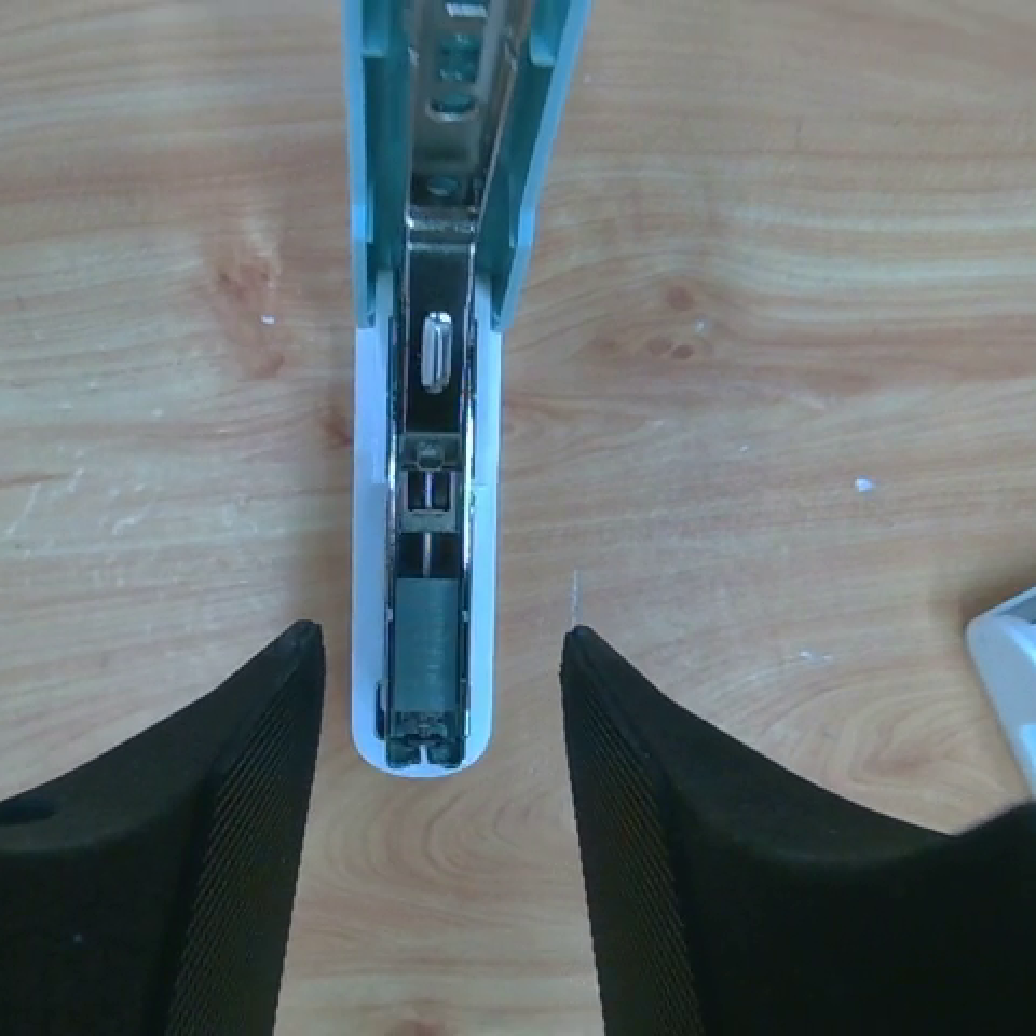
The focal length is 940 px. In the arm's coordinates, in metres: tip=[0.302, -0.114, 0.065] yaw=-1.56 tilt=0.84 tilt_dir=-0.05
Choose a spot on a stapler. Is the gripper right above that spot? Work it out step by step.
Stapler: at (456, 63)
Where the gripper would land: (432, 619)
Offset right in the picture ~ 0.000 m
Offset up in the picture ~ 0.077 m
Picture right, in the arm's axes = (cos(yaw), sin(yaw)) = (cos(-1.56), sin(-1.56)) = (0.011, -1.000)
Picture up, in the arm's axes = (-sin(yaw), cos(yaw)) = (1.000, 0.011)
Move = offset right * picture right + offset up * picture up = 0.000 * (0.011, -1.000) + 0.077 * (1.000, 0.011) = (0.077, 0.001) m
New position = tip + move = (0.302, -0.114) + (0.077, 0.001) = (0.379, -0.113) m
Distance to move = sqrt(0.077**2 + 0.001**2) = 0.077 m
Lined up (within 0.02 m)? 0.077 >= 0.02, so no
